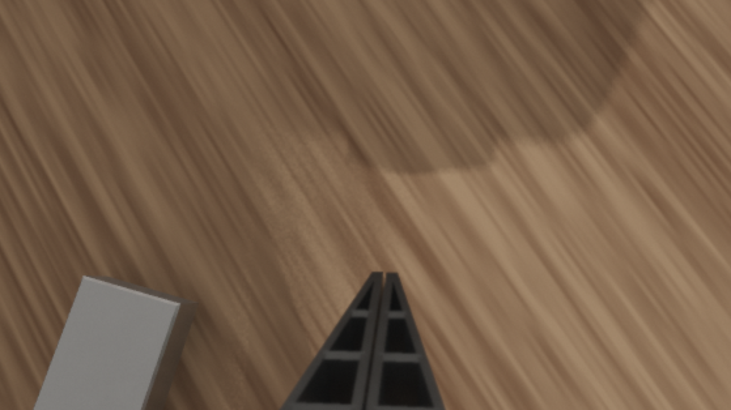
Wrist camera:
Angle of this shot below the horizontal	78°
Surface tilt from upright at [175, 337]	1°
